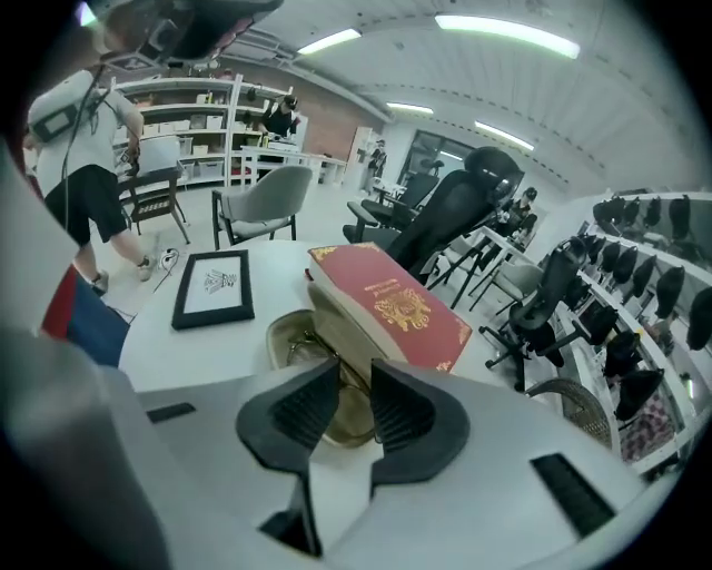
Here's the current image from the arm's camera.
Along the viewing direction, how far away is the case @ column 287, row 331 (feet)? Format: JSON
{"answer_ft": 0.7}
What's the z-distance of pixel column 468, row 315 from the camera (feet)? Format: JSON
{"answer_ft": 5.1}
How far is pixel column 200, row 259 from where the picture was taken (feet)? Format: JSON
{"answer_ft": 0.8}
